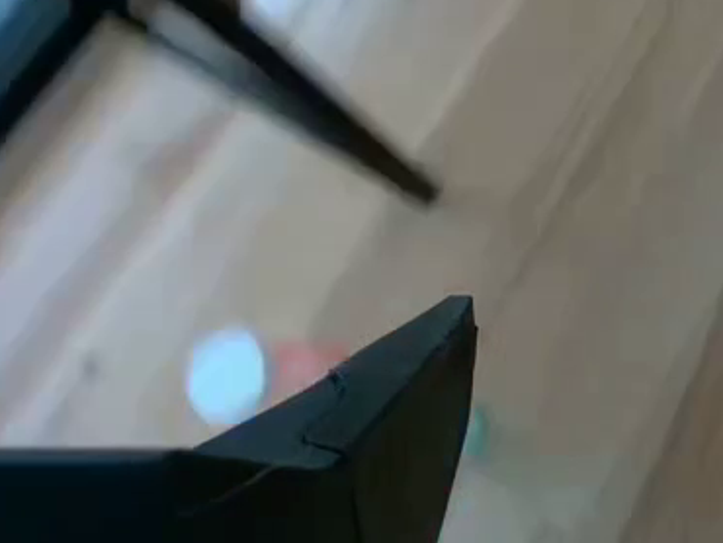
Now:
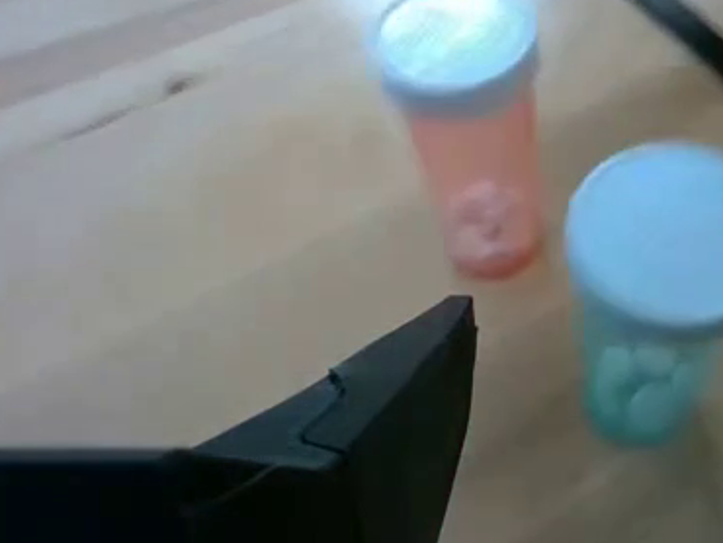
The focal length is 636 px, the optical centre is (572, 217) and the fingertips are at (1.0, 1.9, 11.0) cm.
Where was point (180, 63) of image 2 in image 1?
[80, 347]
